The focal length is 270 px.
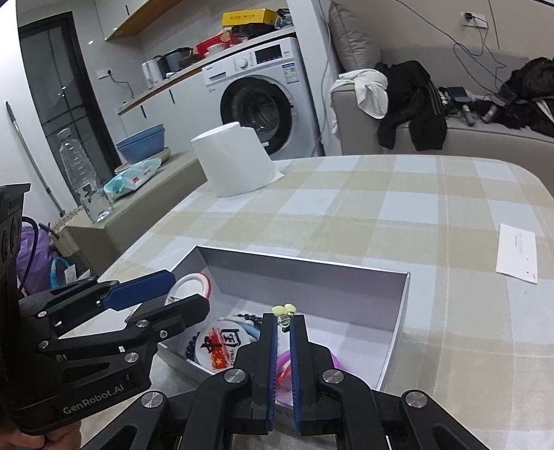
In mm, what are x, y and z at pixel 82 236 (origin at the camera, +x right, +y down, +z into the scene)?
(-498, 16, 558)

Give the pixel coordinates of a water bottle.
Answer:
[80,172]

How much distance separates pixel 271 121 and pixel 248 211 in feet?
3.807

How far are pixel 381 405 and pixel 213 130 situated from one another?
50.1cm

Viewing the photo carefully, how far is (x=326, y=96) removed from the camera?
1.239 m

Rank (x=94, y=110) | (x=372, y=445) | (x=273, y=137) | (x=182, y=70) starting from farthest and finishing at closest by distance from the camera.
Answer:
1. (x=94, y=110)
2. (x=182, y=70)
3. (x=273, y=137)
4. (x=372, y=445)

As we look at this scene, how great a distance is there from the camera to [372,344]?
0.576 ft

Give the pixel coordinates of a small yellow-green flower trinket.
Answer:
(283, 310)

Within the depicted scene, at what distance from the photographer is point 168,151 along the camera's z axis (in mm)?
767

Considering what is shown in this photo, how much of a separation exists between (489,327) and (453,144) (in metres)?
0.970

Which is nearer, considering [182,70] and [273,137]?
[273,137]

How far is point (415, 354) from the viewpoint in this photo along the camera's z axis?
15.8 cm

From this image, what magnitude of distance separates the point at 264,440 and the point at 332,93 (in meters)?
1.156

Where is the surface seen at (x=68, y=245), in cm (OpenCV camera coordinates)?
(-90.8, 5.9, 91.0)

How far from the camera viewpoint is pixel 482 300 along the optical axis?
17.2 centimetres

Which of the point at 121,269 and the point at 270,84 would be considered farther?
the point at 270,84

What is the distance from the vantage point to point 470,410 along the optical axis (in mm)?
106

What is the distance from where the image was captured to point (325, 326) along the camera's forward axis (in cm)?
20.1

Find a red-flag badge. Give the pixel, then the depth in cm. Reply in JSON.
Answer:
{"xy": [217, 349], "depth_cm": 17.7}

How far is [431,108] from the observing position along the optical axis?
3.161 ft
